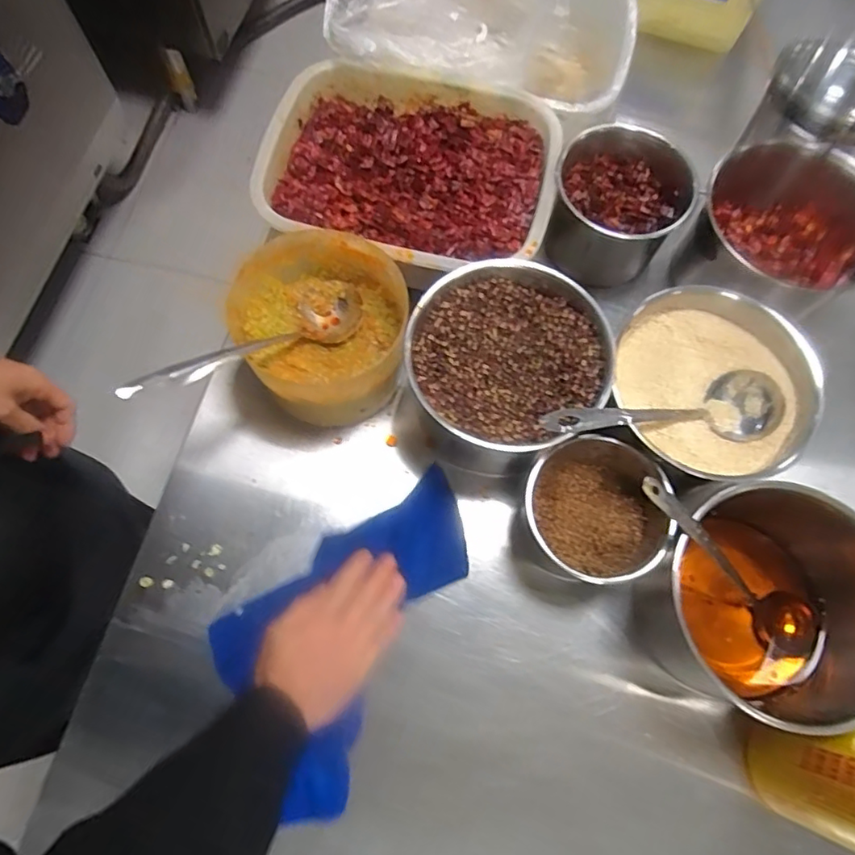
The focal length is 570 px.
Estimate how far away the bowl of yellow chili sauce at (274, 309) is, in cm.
60.3
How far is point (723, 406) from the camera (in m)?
0.511
